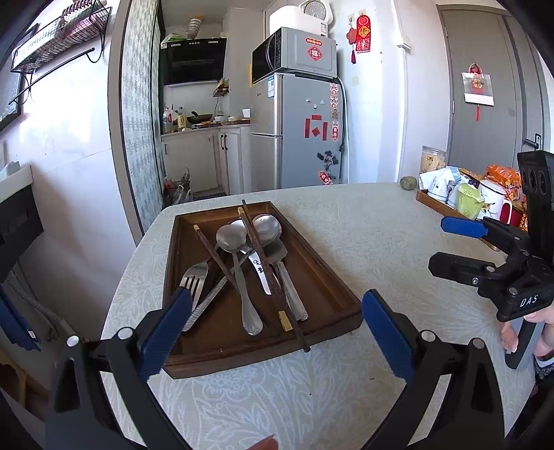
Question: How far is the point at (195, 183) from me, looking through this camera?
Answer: 211.1 cm or so.

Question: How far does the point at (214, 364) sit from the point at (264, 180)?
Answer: 108.7 cm

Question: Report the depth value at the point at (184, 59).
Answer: Roughly 169.1 cm.

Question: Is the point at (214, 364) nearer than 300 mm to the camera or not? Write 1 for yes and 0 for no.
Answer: 1

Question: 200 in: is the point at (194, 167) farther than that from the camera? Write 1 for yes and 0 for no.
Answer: 0

